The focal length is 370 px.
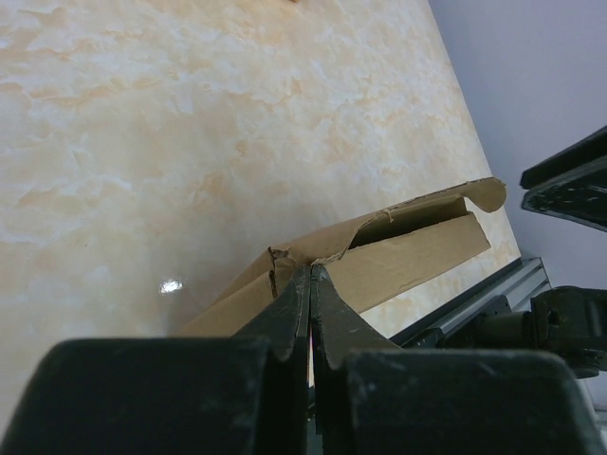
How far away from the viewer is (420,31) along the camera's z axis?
0.634 m

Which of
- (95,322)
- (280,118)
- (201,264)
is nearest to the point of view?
(95,322)

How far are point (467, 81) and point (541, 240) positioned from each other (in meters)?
0.335

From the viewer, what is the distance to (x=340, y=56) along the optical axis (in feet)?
1.499

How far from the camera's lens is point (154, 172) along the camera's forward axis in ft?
0.868

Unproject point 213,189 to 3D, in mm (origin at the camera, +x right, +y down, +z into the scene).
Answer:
(-75, -31, 293)

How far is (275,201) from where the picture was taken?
1.078 feet

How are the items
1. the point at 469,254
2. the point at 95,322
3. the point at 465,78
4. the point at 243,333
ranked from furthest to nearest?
the point at 465,78 > the point at 469,254 > the point at 95,322 > the point at 243,333

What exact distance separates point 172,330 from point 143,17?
0.802ft

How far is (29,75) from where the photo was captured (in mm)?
229

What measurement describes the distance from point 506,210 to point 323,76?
48.6 cm

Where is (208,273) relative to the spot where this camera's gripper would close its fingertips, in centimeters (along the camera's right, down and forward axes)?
(-7.4, 1.4, 12.2)

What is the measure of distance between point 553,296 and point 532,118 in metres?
0.397

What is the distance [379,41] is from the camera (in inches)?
20.91

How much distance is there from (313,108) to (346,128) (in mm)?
50

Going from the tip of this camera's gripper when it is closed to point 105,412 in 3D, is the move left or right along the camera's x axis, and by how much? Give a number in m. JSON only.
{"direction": "left", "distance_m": 0.018}

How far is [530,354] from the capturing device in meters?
0.033

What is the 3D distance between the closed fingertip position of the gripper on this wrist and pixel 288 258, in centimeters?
1.5

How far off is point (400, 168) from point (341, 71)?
0.460 ft

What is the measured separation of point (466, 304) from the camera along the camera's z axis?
18.98 inches

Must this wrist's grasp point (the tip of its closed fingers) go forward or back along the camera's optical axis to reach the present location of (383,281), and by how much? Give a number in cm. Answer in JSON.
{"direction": "forward", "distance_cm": 3.5}

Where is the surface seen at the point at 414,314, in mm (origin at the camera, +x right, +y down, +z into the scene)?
(119, 97, 414)

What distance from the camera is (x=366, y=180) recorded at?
0.422 meters

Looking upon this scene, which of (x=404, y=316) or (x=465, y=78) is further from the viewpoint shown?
(x=465, y=78)

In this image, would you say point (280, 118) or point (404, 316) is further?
point (404, 316)

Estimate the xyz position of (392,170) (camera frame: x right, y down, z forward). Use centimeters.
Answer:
(10.4, -7.2, 46.1)

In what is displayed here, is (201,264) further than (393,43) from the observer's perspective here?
No
